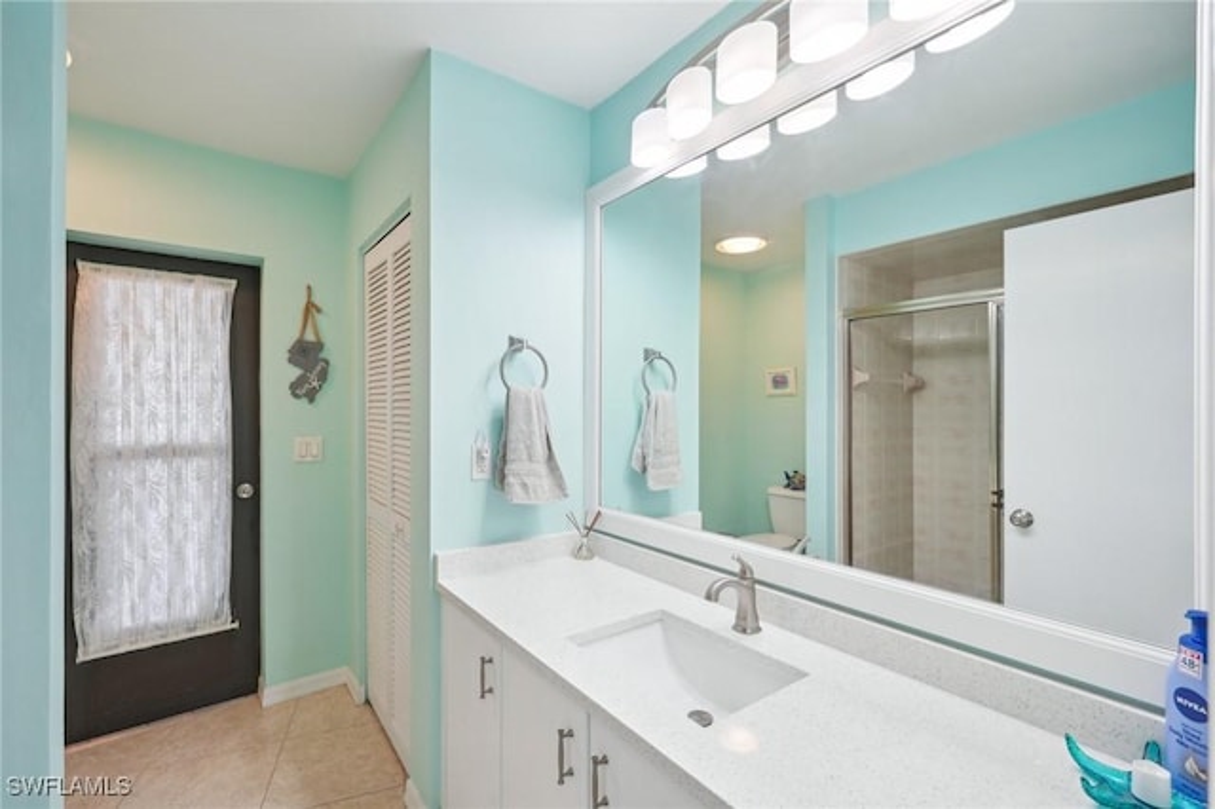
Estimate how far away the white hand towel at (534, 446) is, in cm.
164.8
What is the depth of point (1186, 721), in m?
0.650
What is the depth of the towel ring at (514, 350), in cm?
172.0
